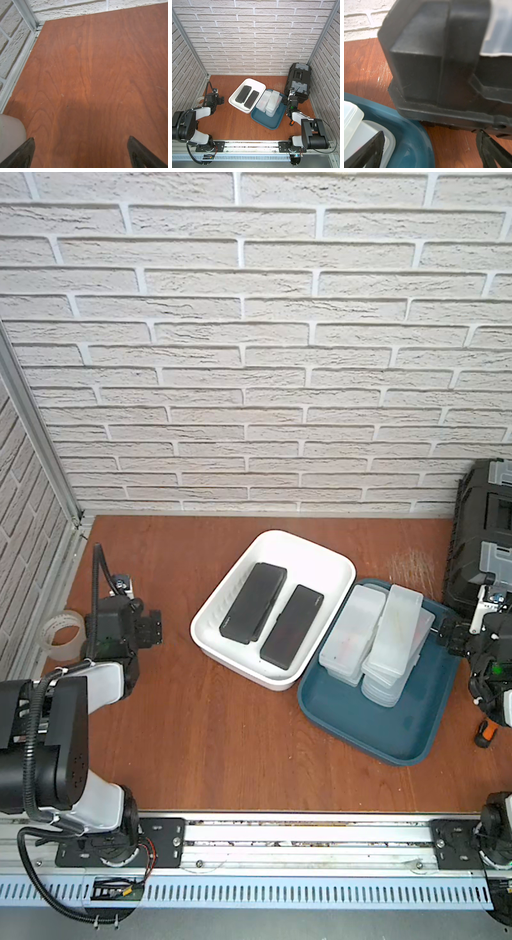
<question>What distance lies between the black toolbox near (432, 58) and the tips of the gripper?
A) 7.6 cm B) 4.1 cm C) 14.0 cm</question>
<answer>A) 7.6 cm</answer>
